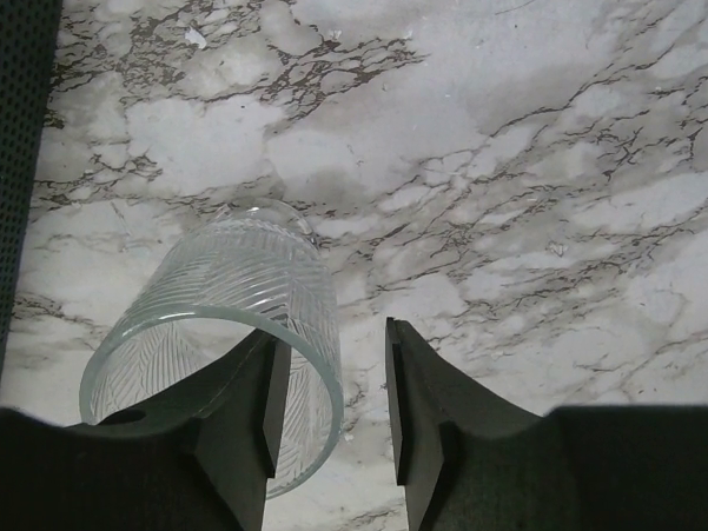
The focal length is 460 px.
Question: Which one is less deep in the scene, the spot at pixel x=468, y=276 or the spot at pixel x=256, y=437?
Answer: The spot at pixel x=256, y=437.

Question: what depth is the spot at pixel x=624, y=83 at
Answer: Approx. 20cm.

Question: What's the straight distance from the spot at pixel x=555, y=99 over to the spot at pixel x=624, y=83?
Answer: Approx. 3cm.

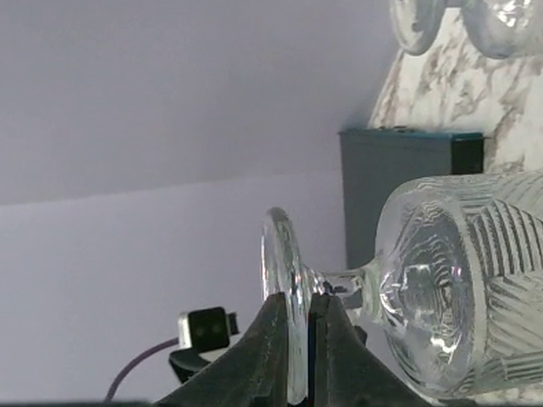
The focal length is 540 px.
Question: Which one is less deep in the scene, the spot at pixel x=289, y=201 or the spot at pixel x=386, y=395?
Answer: The spot at pixel x=386, y=395.

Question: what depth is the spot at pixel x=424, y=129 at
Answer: Approx. 78cm.

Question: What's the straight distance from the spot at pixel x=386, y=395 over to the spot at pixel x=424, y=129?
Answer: Approx. 74cm.

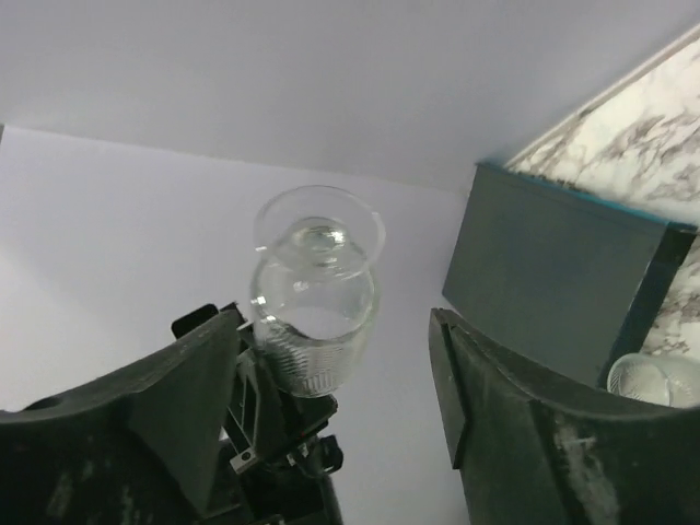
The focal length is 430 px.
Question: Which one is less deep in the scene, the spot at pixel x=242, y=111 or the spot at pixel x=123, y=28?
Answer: The spot at pixel x=123, y=28.

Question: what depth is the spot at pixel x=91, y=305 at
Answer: Approx. 77cm.

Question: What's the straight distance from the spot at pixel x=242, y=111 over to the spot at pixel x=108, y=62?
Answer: Approx. 20cm.

